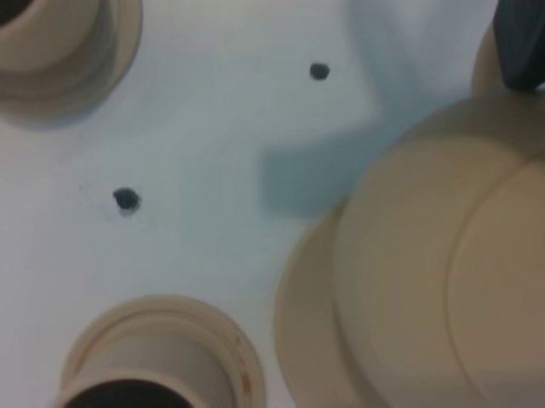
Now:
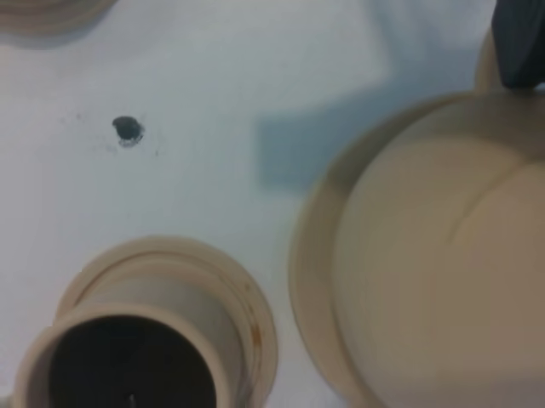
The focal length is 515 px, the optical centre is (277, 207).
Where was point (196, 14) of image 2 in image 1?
out of view
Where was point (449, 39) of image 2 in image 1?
out of view
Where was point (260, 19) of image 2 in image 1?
out of view
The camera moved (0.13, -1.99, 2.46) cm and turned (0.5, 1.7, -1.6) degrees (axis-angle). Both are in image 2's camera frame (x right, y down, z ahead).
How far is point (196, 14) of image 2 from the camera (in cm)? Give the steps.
In image 1: out of view, so can't triangulate
Depth ≈ 18.1 cm
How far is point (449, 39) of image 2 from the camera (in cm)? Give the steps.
In image 1: out of view, so can't triangulate
Depth ≈ 18.4 cm
